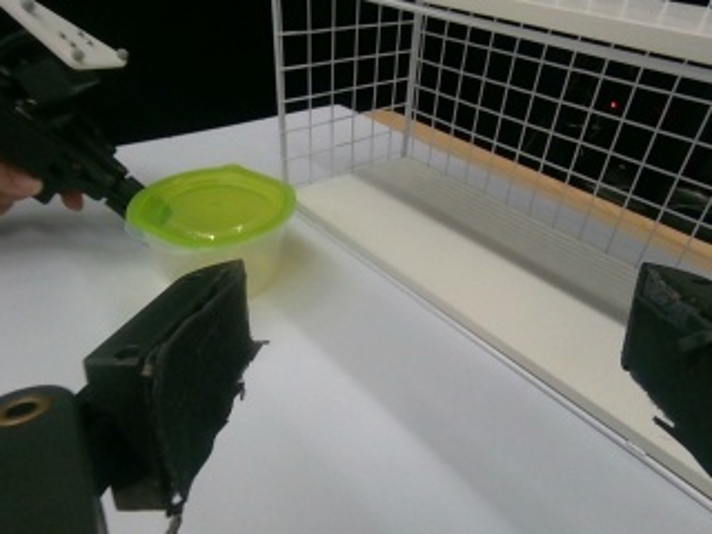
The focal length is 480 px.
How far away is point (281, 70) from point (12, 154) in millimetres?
198

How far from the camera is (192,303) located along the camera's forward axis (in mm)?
78

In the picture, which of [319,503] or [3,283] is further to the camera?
[3,283]

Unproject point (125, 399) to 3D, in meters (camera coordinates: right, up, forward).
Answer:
(-0.030, -0.017, 0.065)

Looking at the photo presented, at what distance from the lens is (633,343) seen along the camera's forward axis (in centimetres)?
8.9

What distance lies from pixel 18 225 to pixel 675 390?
1.541ft

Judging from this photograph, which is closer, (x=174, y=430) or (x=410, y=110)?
(x=174, y=430)

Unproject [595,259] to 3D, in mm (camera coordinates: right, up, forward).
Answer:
(194, 6, 378)

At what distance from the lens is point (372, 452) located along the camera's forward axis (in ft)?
0.824

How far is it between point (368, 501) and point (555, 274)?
0.223 metres

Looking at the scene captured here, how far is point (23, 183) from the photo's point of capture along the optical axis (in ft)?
1.114

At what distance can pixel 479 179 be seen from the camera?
49.6 cm

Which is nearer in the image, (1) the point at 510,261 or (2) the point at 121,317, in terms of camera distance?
(2) the point at 121,317

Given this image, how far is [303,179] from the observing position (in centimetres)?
49.7

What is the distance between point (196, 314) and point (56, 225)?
0.404 metres

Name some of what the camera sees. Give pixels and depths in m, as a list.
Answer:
- tub (214, 210): 0.362 m

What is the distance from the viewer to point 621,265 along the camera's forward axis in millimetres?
371

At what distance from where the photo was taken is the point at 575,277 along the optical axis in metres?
0.357
